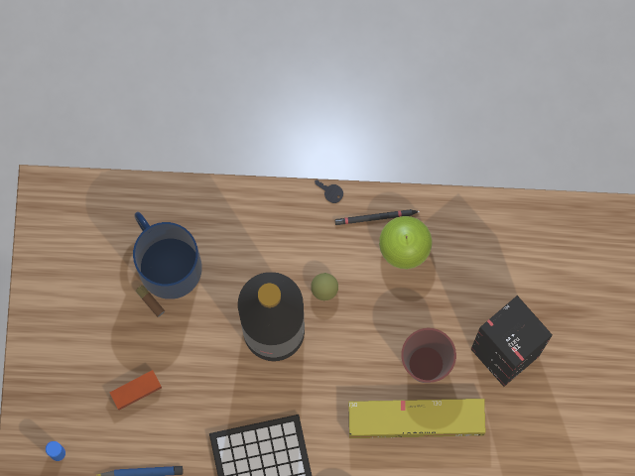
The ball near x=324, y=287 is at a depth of 3.41 meters.
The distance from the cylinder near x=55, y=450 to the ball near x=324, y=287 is 0.44 meters.
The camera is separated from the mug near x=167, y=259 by 3.46 meters.
